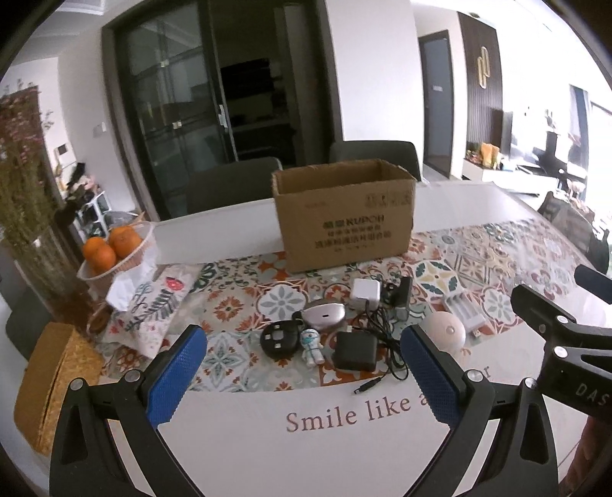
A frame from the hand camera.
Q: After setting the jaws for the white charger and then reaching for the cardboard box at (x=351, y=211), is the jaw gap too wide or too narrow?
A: too narrow
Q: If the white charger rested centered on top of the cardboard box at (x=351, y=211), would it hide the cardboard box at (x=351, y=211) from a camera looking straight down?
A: no
